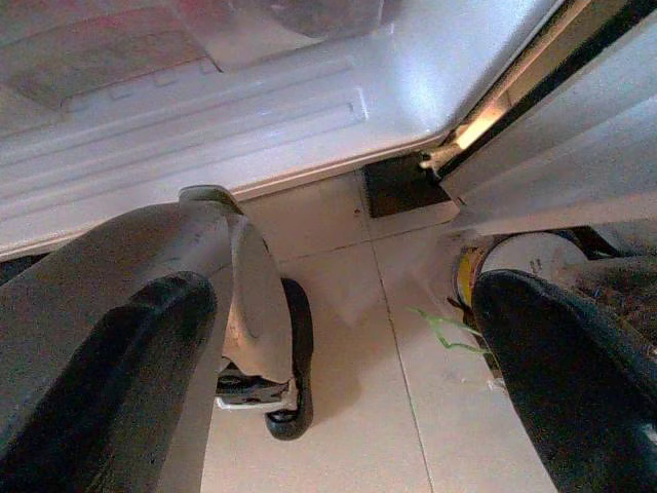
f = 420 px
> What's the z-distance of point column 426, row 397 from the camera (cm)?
55.9 cm
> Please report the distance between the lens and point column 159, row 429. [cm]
7.3 cm
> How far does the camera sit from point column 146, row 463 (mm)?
68 mm
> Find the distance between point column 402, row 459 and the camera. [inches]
22.2 in
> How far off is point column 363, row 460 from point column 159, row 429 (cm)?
56.7 cm
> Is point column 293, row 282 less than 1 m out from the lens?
yes
